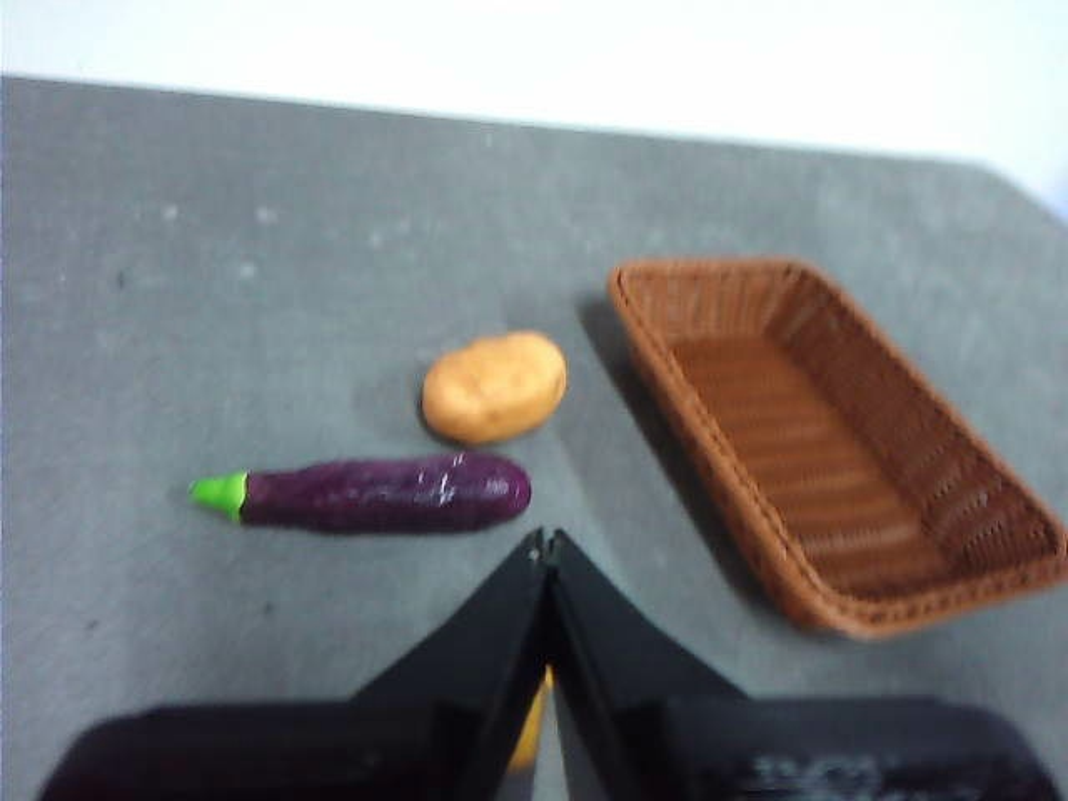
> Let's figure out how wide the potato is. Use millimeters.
Around 59 mm, I'd say.
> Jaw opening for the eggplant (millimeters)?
Close to 36 mm.
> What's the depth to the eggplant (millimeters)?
Somewhere near 388 mm.
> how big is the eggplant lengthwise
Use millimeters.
close to 158 mm
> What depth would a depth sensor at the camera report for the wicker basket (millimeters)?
Somewhere near 493 mm.
